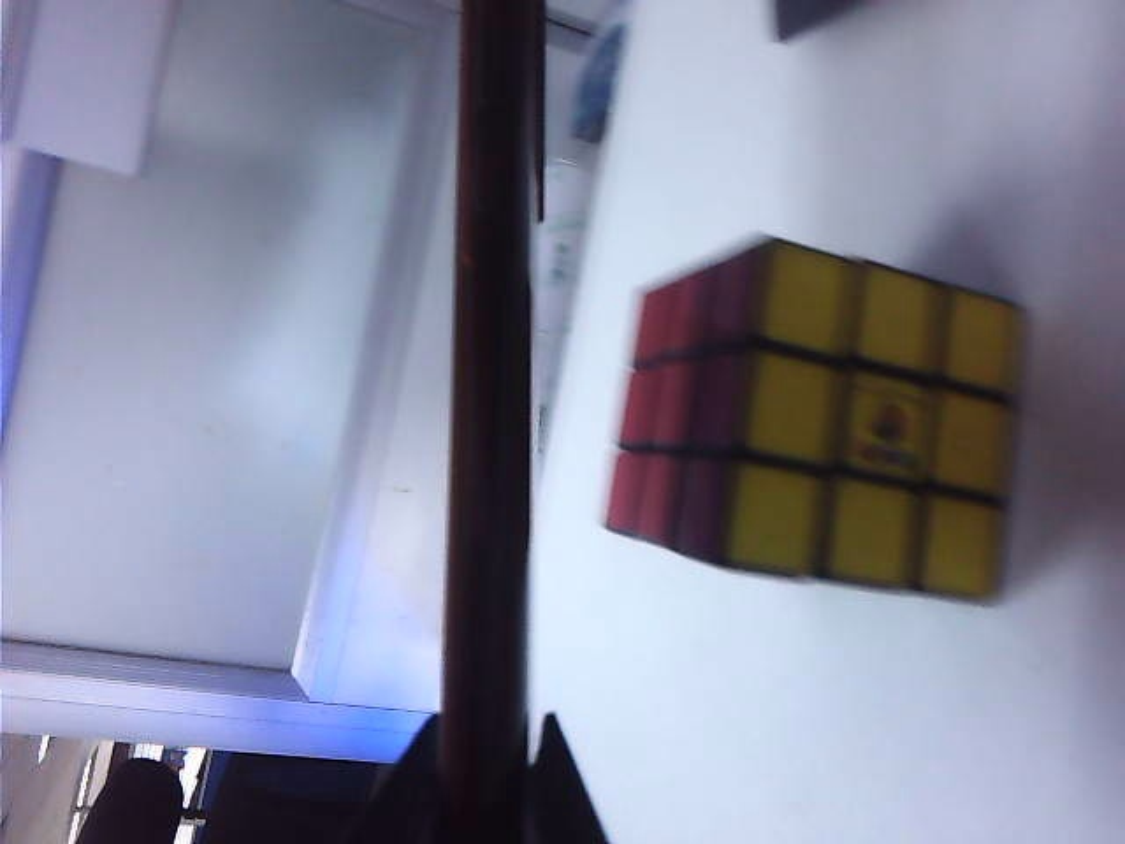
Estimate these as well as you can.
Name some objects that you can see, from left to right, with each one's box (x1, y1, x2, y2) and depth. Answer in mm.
1. white framed panel: [0, 2, 457, 761], 583 mm
2. dark object: [77, 760, 183, 844], 1279 mm
3. dark object: [438, 0, 543, 844], 84 mm
4. dark object: [573, 23, 626, 144], 629 mm
5. rubik's cube: [606, 241, 1021, 598], 137 mm

